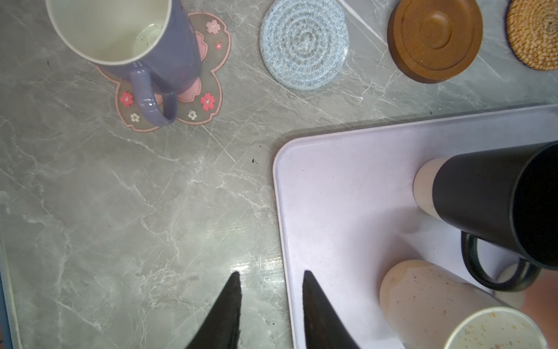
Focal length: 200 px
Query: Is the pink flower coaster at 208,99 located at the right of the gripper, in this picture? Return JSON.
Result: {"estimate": false}
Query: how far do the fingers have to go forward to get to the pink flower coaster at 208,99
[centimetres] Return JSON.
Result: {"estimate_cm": 17.6}
